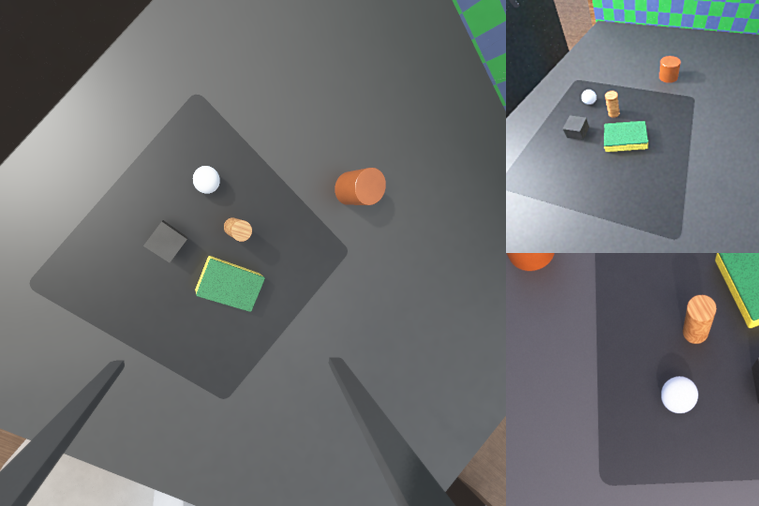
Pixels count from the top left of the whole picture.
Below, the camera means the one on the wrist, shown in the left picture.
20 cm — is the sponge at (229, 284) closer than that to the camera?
no
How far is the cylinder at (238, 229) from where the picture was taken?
36.2 cm
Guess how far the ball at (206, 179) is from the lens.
36.2 cm
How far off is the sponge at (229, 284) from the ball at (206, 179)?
16.6 cm
